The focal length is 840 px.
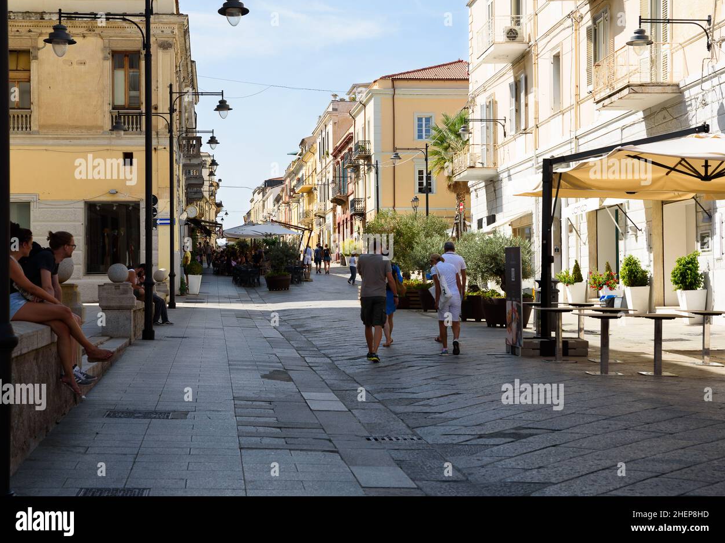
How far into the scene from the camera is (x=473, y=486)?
219 inches

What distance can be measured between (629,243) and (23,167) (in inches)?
774

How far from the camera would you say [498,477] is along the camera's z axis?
5778 mm

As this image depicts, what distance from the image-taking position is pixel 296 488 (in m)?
5.21

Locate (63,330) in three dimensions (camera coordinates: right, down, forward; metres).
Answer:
(-2.48, 0.49, 6.96)

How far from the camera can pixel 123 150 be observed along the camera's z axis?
28591 mm

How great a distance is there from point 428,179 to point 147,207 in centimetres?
4021

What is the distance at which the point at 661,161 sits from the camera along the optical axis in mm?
12228

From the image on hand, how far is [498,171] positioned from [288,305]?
980 cm

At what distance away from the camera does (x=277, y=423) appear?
24.7 ft

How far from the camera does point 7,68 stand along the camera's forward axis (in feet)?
13.8

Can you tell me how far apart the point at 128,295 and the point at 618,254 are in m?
13.8

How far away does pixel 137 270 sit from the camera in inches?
645

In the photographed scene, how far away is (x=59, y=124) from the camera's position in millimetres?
28387

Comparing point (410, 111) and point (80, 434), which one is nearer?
point (80, 434)

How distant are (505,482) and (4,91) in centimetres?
388

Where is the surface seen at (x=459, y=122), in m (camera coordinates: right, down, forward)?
(4.86, -7.46, 41.97)

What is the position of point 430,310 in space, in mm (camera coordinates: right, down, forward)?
(1860, 1056, 22891)

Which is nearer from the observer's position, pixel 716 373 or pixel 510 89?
pixel 716 373

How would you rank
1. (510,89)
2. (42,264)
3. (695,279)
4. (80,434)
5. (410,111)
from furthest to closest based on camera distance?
1. (410,111)
2. (510,89)
3. (695,279)
4. (42,264)
5. (80,434)

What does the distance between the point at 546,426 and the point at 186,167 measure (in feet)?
124
